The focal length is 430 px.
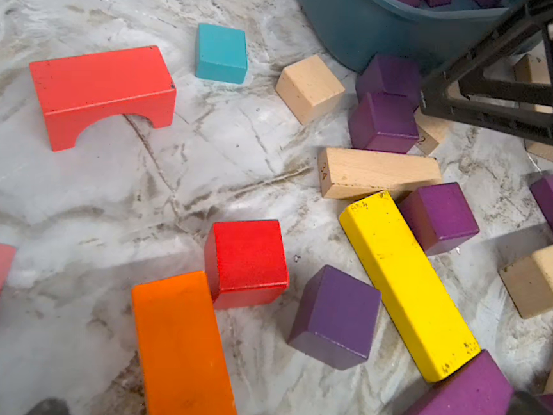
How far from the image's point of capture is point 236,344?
0.198 m

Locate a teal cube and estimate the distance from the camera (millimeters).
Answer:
(221, 53), 239 millimeters

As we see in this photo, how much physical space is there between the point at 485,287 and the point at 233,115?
170 millimetres

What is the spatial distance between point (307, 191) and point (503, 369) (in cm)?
13.5

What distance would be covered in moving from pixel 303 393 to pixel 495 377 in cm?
9.4

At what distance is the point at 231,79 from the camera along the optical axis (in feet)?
0.814

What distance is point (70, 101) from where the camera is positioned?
7.35 inches

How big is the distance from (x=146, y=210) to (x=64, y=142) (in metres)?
0.048

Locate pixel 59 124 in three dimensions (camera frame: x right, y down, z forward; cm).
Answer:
(-9.5, -3.5, 19.1)

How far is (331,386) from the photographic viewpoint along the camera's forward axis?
20.2 cm

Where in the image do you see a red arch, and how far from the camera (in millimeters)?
(100, 94), 193 millimeters

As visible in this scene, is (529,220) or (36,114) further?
(529,220)

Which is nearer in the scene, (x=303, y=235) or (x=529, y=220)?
(x=303, y=235)

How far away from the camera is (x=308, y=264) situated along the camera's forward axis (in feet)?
0.724

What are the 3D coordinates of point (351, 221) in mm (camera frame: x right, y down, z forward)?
(39, 6, 222)

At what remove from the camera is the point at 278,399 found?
0.632 ft

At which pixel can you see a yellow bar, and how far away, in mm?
(407, 286), 215 mm

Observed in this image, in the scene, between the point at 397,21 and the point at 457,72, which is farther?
the point at 397,21

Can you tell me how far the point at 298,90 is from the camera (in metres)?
0.239

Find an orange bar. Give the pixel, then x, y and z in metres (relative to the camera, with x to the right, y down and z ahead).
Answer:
(185, 366), at (-0.033, 0.053, 0.162)

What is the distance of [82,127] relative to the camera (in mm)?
199
